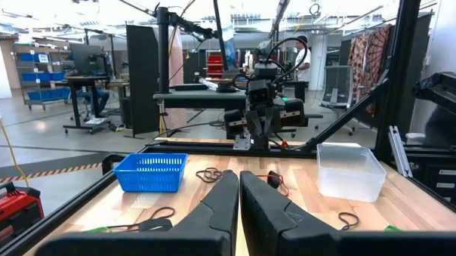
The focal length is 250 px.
> Relative to where the hand is now, is the blue basket at (149,172) left or right?
Left
> 60 centimetres forward along the gripper axis — would that still leave it short of the blue basket at (149,172)?
No
